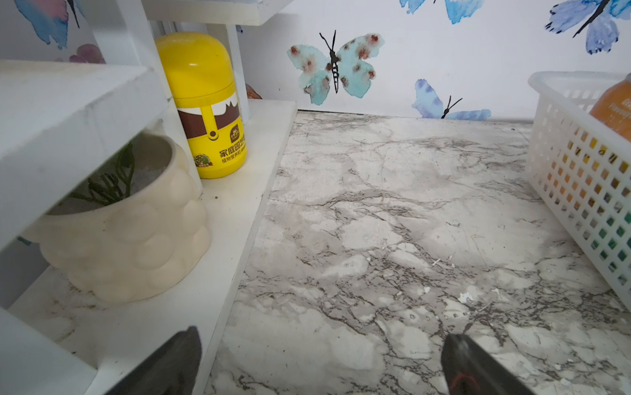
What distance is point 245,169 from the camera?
0.301m

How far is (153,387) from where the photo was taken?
0.075 m

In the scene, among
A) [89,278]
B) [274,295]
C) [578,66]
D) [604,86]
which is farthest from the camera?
[578,66]

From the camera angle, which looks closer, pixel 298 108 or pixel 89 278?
pixel 89 278

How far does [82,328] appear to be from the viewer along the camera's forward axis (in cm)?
17.7

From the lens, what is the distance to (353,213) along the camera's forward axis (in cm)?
27.5

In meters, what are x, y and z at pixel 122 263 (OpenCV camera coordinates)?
(-0.118, 0.038, 0.164)

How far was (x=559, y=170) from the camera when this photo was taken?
0.253 m

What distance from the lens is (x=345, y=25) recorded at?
1.313ft

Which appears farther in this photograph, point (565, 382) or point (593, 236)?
point (593, 236)

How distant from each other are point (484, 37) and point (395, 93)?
0.141 metres

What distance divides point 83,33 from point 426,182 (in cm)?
43.8

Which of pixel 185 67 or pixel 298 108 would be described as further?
pixel 298 108

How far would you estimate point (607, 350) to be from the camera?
0.600 feet

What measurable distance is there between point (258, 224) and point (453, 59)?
381 mm

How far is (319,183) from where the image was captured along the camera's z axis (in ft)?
1.014

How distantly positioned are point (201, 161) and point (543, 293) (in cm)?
32.5

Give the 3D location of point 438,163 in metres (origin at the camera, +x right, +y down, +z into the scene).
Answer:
(0.160, -0.041, 0.339)

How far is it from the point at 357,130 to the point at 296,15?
0.190 metres

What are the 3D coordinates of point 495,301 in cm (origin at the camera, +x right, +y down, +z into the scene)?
(14.2, 7.7, 20.7)

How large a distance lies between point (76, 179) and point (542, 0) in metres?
0.530

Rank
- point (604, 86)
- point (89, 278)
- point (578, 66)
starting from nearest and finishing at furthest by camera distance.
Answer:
point (89, 278) < point (604, 86) < point (578, 66)

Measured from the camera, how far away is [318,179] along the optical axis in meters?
0.314
